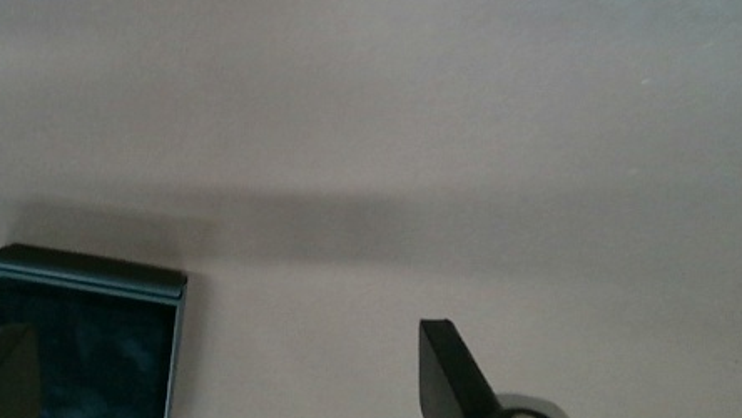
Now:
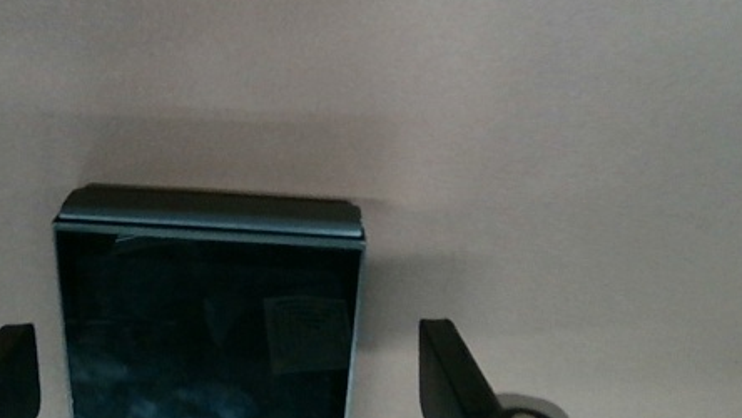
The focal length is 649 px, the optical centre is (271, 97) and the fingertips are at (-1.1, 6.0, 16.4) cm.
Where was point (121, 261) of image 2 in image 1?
[25, 298]
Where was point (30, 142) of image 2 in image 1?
out of view
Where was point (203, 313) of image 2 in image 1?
[75, 337]
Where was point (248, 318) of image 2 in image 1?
[104, 343]
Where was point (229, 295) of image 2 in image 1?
[92, 326]
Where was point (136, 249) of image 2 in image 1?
[35, 291]
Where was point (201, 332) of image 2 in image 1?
[73, 349]
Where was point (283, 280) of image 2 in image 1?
[127, 320]
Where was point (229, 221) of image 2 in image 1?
[99, 278]
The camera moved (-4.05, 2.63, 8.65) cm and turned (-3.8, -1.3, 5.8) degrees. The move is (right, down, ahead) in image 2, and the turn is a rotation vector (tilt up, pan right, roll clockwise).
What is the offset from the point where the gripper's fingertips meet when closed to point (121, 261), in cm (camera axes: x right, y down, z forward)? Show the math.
In image 1: (25, 298)
Lens distortion: small
Without the rotation = (25, 298) rotated by (3.8, 1.3, -5.8) degrees = (65, 273)
Disparity in x = 65 − 121 = -56 px
Pixels from centre = 65 − 271 = -206 px
Depth = (focal length × move right − pixels from centre × move ahead) / disparity = (649 × (-4.05) − (-206) × 8.65) / (-56) = (-2628.45 − (-1781.9)) / (-56) = -846.55 / (-56) = 15.1 cm
Right of the camera = (x − centre x) × depth / focal length = (121 − 271) × 15.1 / 649 = -3.5 cm
Down from the camera = (y − centre y) × depth / focal length = (261 − 97) × 15.1 / 649 = 3.8 cm
Offset = (right, down, depth) − fingertips = (-3.5, 3.8, 15.1) − (-1.1, 6.0, 16.4) = (-2.4, -2.2, -1.3) cm
If I closed now, would that point be between the fingertips? no
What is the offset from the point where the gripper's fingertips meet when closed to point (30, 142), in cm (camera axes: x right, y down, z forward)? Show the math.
In image 1: out of view, so can't triangulate
Estimated depth ≈ 15.6 cm
Right of the camera = (x − centre x) × depth / focal length = (30 − 271) × 15.6 / 649 = -5.8 cm
Down from the camera = (y − centre y) × depth / focal length = (142 − 97) × 15.6 / 649 = 1.1 cm
Offset = (right, down, depth) − fingertips = (-5.8, 1.1, 15.6) − (-1.1, 6.0, 16.4) = (-4.7, -4.9, -0.8) cm
If I closed now, would that point be between the fingertips? no
